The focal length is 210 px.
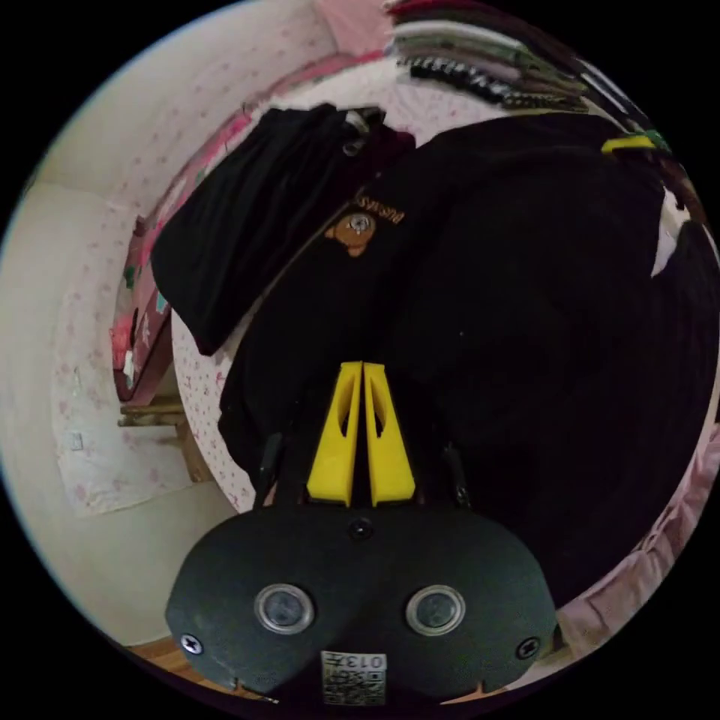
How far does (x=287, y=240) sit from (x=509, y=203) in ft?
0.723

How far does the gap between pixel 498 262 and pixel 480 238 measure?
24mm

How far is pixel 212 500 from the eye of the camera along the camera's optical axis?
1.167 m

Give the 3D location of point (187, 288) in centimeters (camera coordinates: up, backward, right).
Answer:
(9.9, -20.4, -22.6)

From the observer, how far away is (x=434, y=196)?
0.138 m

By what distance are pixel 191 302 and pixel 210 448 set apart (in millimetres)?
244

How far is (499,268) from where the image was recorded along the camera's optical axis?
0.417 feet

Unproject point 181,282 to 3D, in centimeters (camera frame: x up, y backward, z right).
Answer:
(10.9, -20.4, -23.9)

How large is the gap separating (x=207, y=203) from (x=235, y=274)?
139 mm

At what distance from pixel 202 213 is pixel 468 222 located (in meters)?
0.317

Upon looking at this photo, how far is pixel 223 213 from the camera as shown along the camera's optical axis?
0.589ft

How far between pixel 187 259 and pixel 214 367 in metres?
0.165

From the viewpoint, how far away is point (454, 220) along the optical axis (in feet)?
0.464

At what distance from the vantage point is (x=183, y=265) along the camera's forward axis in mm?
201

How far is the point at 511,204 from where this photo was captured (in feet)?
0.398

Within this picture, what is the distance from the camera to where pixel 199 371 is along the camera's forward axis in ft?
0.996

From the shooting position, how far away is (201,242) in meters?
0.193

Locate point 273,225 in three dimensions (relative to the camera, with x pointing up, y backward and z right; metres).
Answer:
(0.147, -0.181, -0.094)
